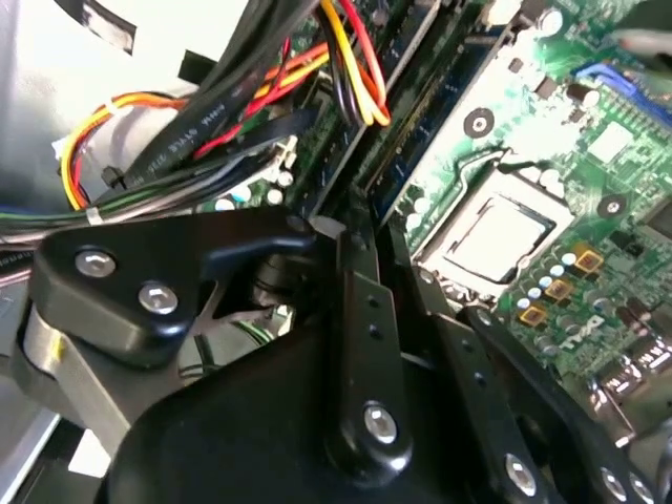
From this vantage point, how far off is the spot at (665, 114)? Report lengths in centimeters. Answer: ~14.9 cm
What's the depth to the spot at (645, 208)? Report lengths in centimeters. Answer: ~17.9 cm
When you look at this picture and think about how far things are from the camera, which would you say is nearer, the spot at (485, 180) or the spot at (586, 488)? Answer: the spot at (586, 488)
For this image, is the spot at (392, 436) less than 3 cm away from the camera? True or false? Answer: false
